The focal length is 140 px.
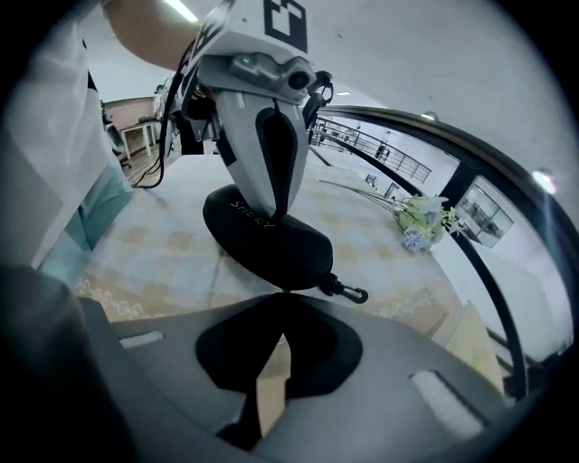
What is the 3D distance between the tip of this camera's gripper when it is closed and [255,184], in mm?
86

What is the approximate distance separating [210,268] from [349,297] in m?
0.15

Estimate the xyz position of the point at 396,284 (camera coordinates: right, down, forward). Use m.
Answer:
(0.147, 0.077, 0.147)

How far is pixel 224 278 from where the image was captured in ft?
0.40

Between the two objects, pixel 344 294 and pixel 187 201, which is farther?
pixel 187 201

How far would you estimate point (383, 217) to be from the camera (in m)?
0.26

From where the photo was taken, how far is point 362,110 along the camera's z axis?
504mm

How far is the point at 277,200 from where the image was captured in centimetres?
10.7

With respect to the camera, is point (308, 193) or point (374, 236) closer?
point (374, 236)

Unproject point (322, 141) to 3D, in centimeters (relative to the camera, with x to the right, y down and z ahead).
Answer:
(112.1, -273.9, 386.6)

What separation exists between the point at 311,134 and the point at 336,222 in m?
1.41

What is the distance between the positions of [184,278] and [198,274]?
0.051 ft

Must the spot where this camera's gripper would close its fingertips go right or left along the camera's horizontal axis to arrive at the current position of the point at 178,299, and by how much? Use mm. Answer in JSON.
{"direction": "left", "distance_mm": 92}

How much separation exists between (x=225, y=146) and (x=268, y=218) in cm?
6.5

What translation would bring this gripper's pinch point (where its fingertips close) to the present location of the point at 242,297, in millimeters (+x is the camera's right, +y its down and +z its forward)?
(-34, 11, 7)

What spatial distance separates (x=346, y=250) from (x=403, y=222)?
0.490 feet

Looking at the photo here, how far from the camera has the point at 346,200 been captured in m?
0.28

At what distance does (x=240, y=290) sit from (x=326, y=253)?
0.281 ft

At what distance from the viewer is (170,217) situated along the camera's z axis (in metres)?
0.16

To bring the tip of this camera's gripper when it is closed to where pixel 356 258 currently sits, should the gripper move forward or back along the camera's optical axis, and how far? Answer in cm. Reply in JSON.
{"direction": "forward", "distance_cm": 6.4}

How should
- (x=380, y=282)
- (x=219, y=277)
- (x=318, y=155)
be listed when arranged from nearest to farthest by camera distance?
(x=219, y=277), (x=380, y=282), (x=318, y=155)

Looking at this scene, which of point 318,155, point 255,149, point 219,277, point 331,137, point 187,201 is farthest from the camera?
point 318,155

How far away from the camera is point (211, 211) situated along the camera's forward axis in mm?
127

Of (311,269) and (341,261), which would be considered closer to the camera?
(311,269)

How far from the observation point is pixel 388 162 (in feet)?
12.62

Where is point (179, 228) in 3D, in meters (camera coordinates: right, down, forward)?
(-0.141, 0.001, 0.152)

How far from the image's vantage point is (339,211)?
0.25m
